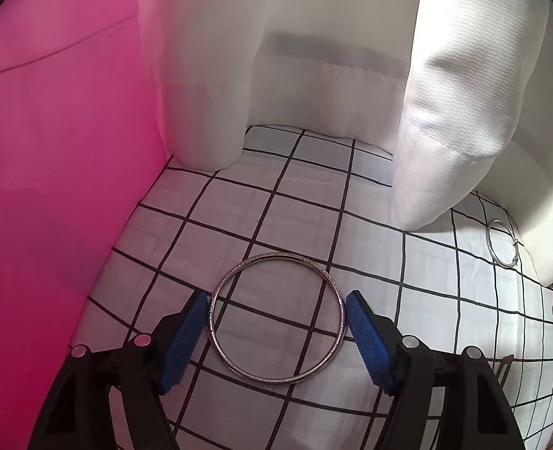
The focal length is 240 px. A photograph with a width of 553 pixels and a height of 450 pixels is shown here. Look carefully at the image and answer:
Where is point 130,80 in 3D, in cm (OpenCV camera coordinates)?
(-8.1, -8.1, 9.6)

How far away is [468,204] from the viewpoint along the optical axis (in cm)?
16.3

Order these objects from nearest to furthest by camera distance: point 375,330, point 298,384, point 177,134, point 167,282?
point 375,330 < point 298,384 < point 167,282 < point 177,134

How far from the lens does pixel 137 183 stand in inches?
5.61

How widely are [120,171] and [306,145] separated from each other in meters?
0.14

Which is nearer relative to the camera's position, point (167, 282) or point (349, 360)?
point (349, 360)

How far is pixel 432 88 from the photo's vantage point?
0.08 metres

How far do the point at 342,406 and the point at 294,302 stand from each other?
0.206ft

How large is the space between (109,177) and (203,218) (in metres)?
0.07

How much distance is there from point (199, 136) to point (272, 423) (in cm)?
17.7

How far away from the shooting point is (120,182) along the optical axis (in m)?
0.12

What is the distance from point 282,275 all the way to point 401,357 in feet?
0.26

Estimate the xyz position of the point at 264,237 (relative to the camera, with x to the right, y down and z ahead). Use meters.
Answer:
(-0.007, 0.007, 0.142)

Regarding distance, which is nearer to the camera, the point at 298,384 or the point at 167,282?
the point at 298,384

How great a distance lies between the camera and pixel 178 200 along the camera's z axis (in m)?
0.16

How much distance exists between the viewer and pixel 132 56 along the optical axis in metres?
0.09

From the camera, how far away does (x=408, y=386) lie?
0.05m

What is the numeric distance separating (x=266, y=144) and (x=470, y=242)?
0.607ft

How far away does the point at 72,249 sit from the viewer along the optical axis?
9.4 centimetres

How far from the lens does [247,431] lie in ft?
0.27

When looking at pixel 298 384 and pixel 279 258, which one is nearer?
pixel 298 384

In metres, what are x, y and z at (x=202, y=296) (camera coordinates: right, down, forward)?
(-0.036, 0.034, 0.109)

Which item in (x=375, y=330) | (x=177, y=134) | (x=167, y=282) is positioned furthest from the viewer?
(x=177, y=134)
